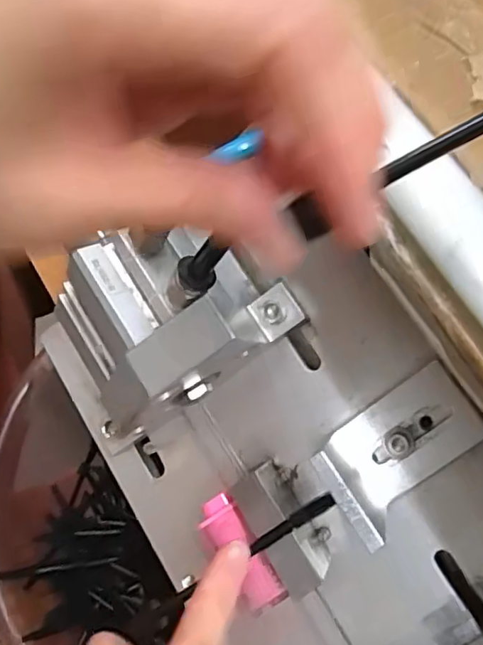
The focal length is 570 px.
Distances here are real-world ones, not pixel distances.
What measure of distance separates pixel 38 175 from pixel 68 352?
0.627 ft

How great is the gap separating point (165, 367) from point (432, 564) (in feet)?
0.467

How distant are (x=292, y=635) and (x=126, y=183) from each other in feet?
0.720

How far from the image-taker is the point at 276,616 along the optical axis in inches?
10.20

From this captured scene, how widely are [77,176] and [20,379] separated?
1.279 ft

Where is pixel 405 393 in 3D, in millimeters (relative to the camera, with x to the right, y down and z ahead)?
(71, 30, 244)

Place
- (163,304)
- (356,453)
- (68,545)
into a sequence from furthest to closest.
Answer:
(68,545) > (356,453) > (163,304)

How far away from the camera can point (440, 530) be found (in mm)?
242

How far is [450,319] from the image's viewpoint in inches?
6.81

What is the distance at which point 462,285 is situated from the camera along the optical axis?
0.164m

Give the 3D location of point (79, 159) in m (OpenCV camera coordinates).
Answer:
(-0.032, -0.032, 0.114)

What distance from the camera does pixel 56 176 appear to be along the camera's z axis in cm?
11.4

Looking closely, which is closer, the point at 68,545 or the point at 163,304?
the point at 163,304

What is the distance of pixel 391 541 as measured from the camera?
9.78 inches

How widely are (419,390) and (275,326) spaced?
0.224ft

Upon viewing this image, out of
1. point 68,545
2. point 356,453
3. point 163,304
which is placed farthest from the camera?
point 68,545

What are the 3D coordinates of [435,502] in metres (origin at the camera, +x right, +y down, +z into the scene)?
(0.083, 0.076, 0.243)

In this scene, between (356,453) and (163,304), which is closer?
(163,304)

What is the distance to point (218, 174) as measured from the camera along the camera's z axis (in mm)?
120

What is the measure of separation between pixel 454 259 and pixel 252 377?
0.128 m

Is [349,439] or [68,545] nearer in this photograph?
[349,439]

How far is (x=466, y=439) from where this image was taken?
0.235m

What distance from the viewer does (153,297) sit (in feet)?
0.730
